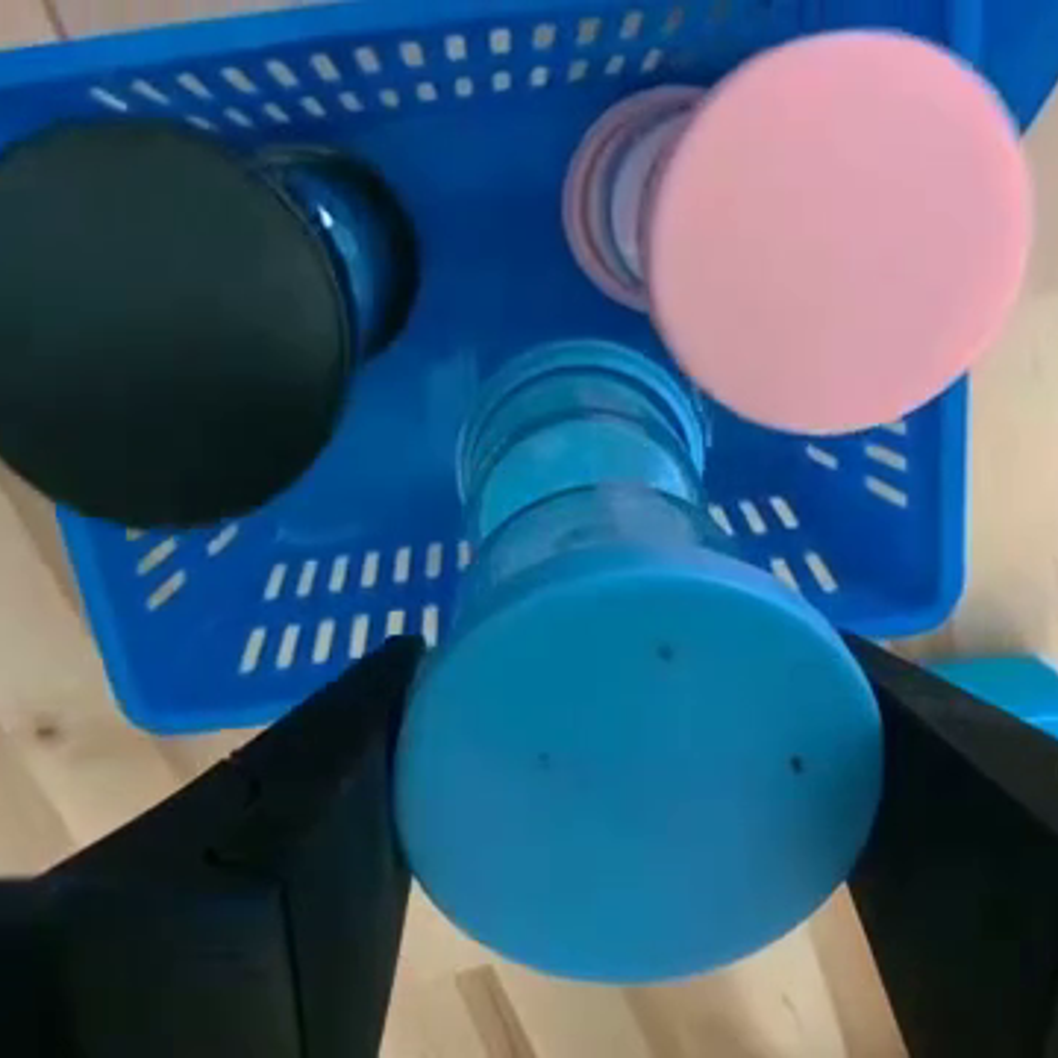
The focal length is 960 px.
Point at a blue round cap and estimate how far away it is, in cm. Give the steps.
Location: (639, 780)
Endpoints: (398, 765), (880, 765)
Size in pixels = 880 - 398 = 482 px
Real size ~ 4.1 cm
Distance from the camera = focal length * real size / size in pixels = 960 * 4.1 / 482 = 8.2 cm
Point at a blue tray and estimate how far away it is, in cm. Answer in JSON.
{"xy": [454, 86], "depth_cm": 17.8}
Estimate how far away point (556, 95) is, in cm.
19.1
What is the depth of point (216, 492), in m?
0.114
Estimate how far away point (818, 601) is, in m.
0.183
